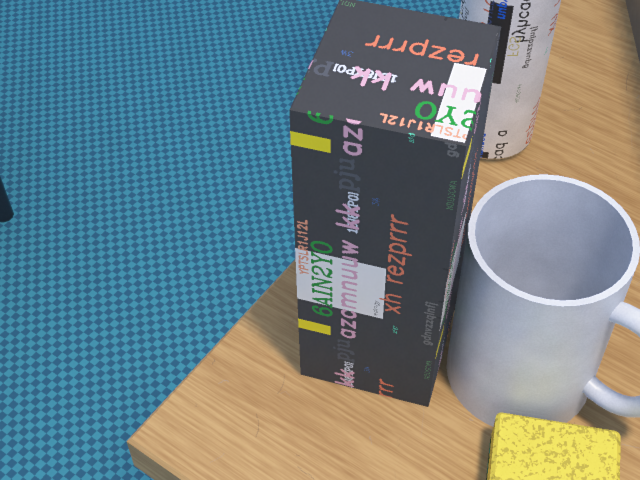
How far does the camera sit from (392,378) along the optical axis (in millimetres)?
511

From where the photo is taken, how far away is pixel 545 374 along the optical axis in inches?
18.48

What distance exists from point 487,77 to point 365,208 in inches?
2.78

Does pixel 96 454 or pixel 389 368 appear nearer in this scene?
pixel 389 368

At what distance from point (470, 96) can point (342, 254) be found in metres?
0.095

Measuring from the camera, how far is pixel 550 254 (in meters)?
0.512

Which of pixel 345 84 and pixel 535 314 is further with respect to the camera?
pixel 535 314

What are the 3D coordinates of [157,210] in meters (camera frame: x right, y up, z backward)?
(-0.242, 0.044, -1.541)

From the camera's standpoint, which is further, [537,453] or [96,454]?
[96,454]

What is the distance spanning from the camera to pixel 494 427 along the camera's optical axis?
19.28 inches

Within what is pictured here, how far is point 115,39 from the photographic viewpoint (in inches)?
70.39

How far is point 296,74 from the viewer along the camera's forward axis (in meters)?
1.728

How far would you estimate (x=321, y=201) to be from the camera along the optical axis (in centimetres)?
42.4

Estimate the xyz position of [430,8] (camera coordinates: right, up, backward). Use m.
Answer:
(0.196, 0.410, -1.834)

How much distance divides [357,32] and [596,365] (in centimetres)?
19.6

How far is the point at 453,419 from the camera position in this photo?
1.699 feet

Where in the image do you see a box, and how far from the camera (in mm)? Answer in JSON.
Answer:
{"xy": [386, 191], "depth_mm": 407}

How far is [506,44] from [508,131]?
67 millimetres
